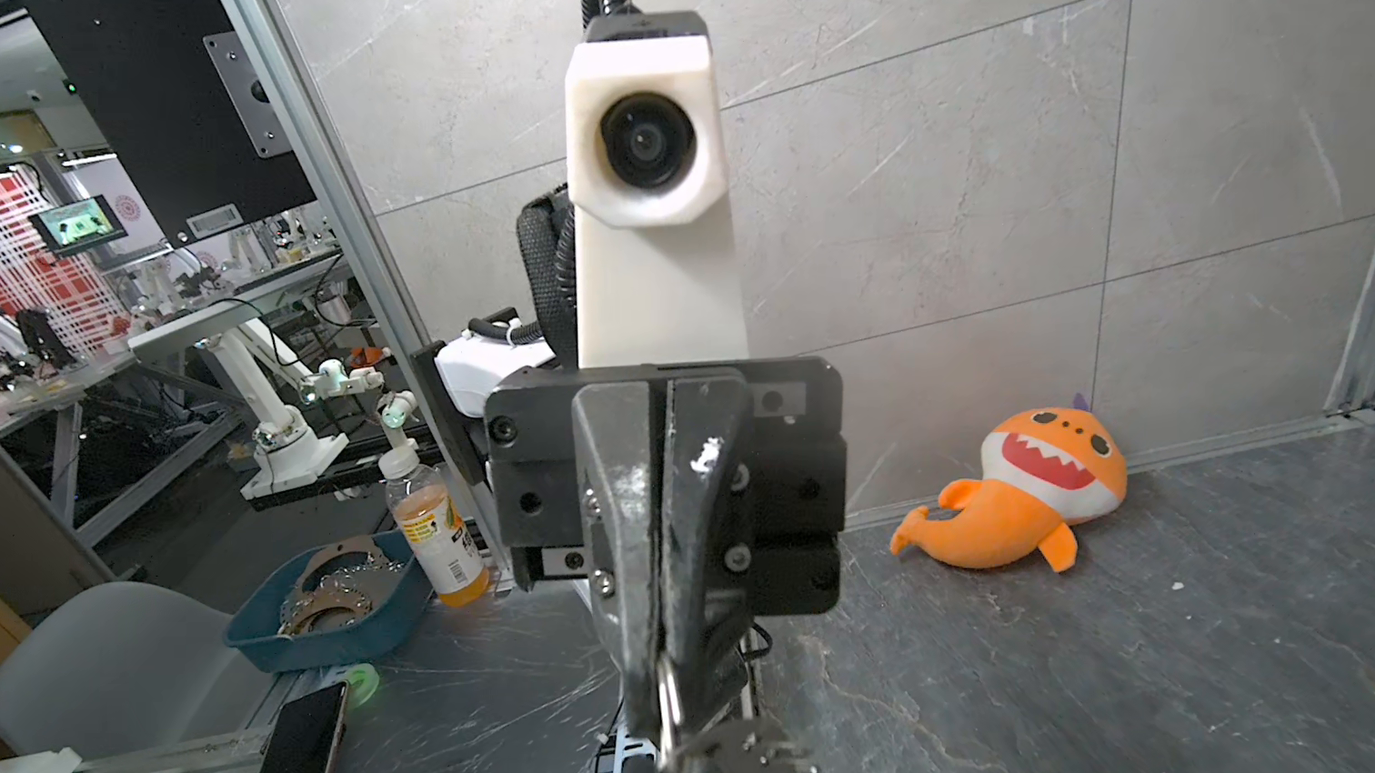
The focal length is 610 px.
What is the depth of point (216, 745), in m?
0.65
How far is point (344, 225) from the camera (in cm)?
60.9
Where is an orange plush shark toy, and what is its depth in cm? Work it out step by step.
Pixel: (1053, 484)
Edge pixels: (961, 567), (1103, 428)
Span in the image = sqrt((1103 - 961)^2 + (567 - 428)^2) = 199 px
Actual span: about 18.6 cm
Depth = focal length * actual span / span in the image = 610 * 18.6 / 199 = 57.0 cm
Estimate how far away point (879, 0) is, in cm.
53.9
